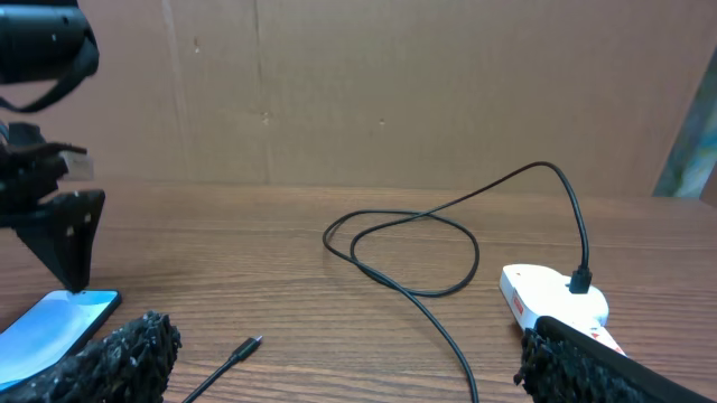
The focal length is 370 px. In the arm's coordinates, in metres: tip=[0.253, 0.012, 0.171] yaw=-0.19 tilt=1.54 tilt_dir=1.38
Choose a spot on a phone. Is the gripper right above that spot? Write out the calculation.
Phone: at (50, 331)
Where the gripper would land: below the picture
Offset right in the picture ≈ -0.270 m
Offset up in the picture ≈ 0.162 m
Picture right, in the arm's axes = (cos(yaw), sin(yaw)) = (cos(-0.19), sin(-0.19)) = (0.982, -0.189)
Picture up, in the arm's axes = (-sin(yaw), cos(yaw)) = (0.189, 0.982)
Move = offset right × picture right + offset up × picture up = -0.270 × (0.982, -0.189) + 0.162 × (0.189, 0.982) = (-0.235, 0.210) m
New position = tip + move = (0.253, 0.012) + (-0.235, 0.210) = (0.018, 0.222) m
Distance to move = √((-0.235)² + 0.210²) = 0.315 m
Lined up (within 0.02 m)? 0.315 ≥ 0.02, so no
